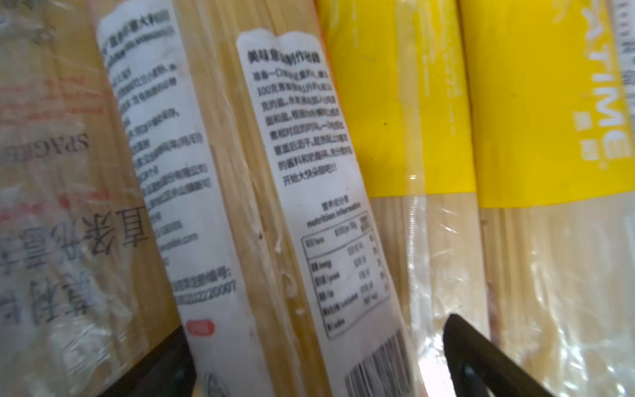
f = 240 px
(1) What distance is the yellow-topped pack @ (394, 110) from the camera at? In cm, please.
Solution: Approximately 11.5 cm
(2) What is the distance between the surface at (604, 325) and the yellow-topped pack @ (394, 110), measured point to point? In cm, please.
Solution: Approximately 13.0 cm
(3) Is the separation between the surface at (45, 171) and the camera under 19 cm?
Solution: Yes
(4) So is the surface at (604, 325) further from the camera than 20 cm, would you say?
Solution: No
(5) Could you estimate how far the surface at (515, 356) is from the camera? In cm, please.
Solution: Approximately 12.0 cm
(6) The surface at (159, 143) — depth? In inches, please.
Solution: Approximately 3.0 in
